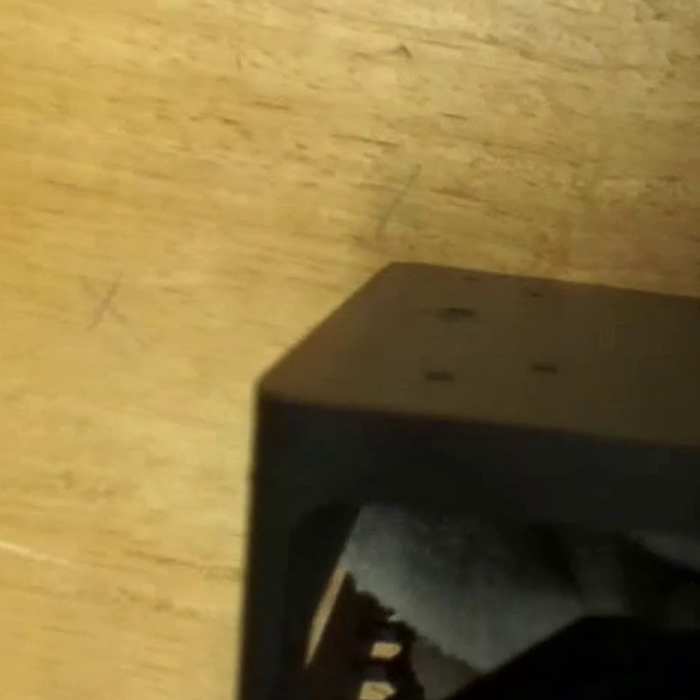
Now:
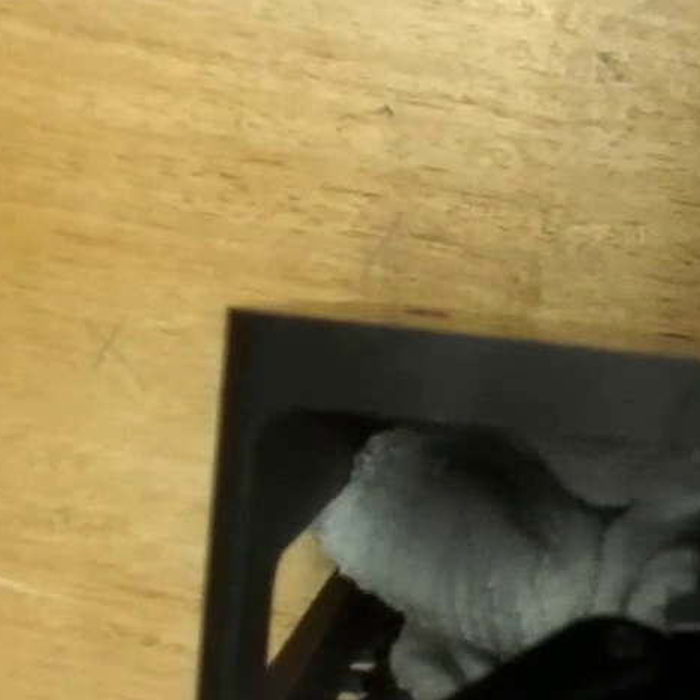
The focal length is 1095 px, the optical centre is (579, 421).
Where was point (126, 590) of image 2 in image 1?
[134, 556]
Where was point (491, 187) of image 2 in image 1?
[517, 137]
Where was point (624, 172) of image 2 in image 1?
[662, 122]
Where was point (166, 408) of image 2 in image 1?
[170, 370]
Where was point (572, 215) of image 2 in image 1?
[604, 169]
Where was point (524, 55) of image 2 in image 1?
out of view
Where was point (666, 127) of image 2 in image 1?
out of view
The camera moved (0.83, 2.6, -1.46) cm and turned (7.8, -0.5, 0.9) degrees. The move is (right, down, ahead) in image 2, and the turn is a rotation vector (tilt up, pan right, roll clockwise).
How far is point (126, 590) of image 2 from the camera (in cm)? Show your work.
Match in image 1: (134, 556)
Lens distortion: small
Corrected for the turn = (134, 556) rotated by (-7.8, 0.5, -0.9) degrees = (137, 717)
Parallax in y = 717 - 590 = 127 px
Pixels from centre = 717 - 421 = 296 px
Depth = (focal length · move down - pixels from centre · move ahead) / parallax = (1095 · 2.6 - 296 · (-1.46)) / 127 = (2847 - (-432.16)) / 127 = 3279.16 / 127 = 25.8 cm
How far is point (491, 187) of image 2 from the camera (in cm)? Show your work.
Match in image 1: (517, 137)
Lens distortion: small
Corrected for the turn = (517, 137) rotated by (-7.8, 0.5, -0.9) degrees = (525, 293)
Parallax in y = 293 - 187 = 106 px
Pixels from centre = 293 - 421 = -128 px
Depth = (focal length · move down - pixels from centre · move ahead) / parallax = (1095 · 2.6 - (-128) · (-1.46)) / 106 = (2847 - 186.88) / 106 = 2660.12 / 106 = 25.1 cm
